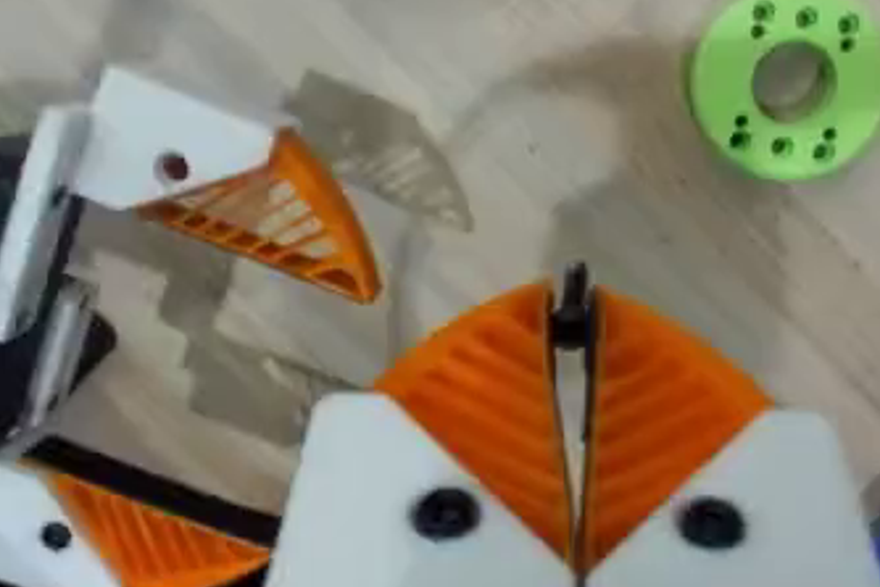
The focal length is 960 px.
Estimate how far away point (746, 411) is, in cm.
15.4
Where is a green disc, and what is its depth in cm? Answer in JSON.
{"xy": [797, 143], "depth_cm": 43.3}
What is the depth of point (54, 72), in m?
0.457
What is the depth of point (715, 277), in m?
0.466
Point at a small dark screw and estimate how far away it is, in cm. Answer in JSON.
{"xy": [446, 511], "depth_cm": 14.4}
